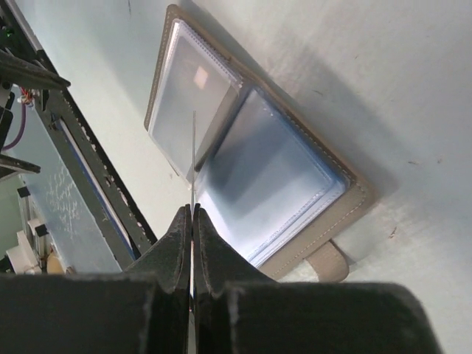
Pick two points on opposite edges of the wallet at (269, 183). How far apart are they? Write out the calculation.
Physical span ≈ 16.7 cm
Opposite edges: (156, 66), (346, 263)
Span in the image = sqrt((346 - 156)^2 + (263 - 66)^2) = 274 px
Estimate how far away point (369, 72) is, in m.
0.126
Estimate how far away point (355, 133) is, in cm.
13.7
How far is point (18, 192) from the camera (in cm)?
84.4
